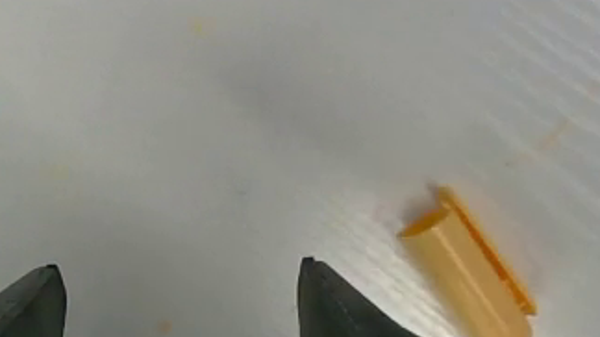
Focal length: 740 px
The side offset from the fingertips to the yellow marker works out to 8 cm right.
The yellow marker has a depth from the camera of 20 cm.
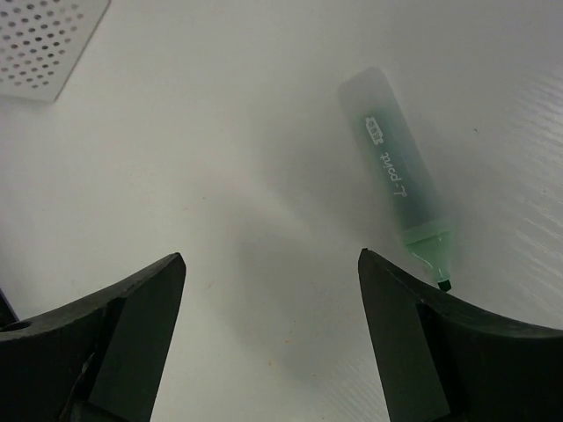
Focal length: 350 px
The side offset from the fingertips to the green marker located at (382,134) works out to 5 cm right.
The green marker has a depth from the camera of 16 cm.
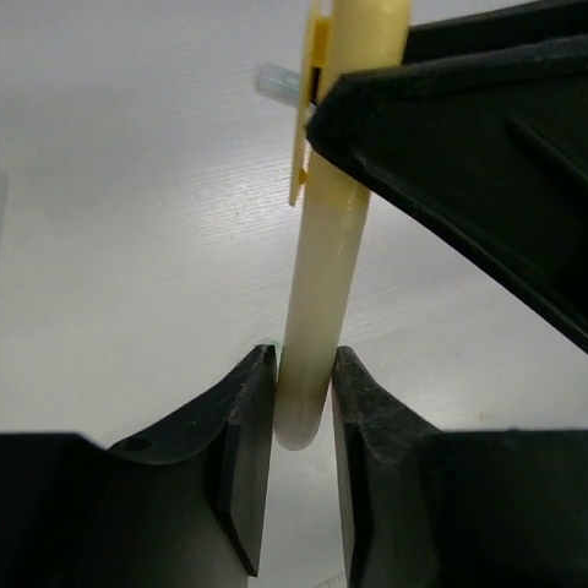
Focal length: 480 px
The pale yellow marker has a depth from the camera of 9 cm.
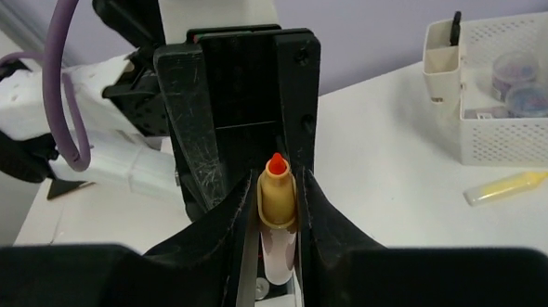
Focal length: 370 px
The yellow marker located at (526,181) has a depth from the camera of 47 cm.
